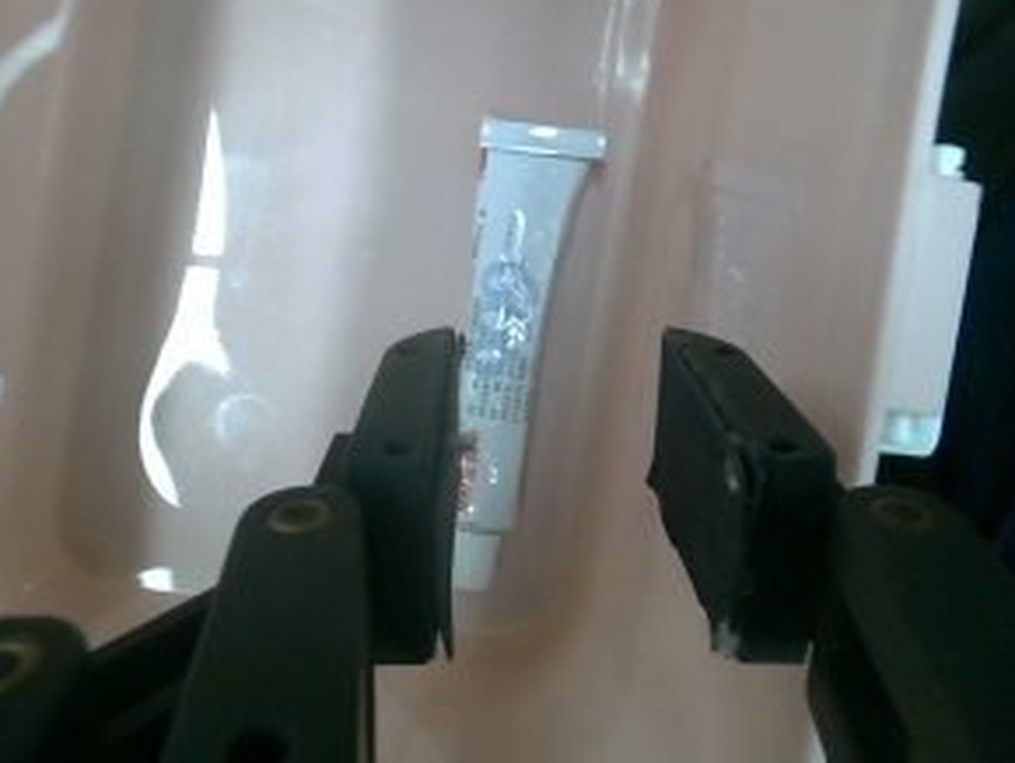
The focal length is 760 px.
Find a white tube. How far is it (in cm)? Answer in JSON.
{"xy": [540, 155], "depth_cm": 22.1}
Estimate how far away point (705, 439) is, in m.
0.09
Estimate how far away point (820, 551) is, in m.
0.07
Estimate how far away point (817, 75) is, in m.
0.11
